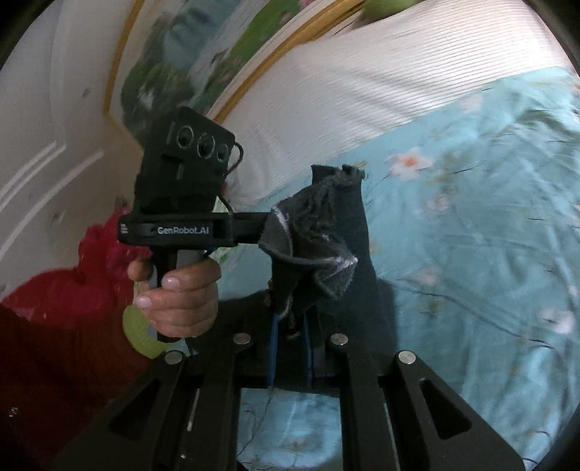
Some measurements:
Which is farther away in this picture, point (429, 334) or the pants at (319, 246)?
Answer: I'd go with point (429, 334).
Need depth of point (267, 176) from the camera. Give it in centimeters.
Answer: It's 75.7cm away.
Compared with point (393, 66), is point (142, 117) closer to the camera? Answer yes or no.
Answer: no
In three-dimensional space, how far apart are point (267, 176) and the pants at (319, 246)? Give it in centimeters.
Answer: Approximately 71.8cm.
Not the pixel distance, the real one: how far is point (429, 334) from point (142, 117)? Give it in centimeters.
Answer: About 148.1cm, straight-line.
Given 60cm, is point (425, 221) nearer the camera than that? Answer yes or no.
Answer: yes
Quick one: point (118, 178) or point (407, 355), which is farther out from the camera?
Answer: Probably point (118, 178).
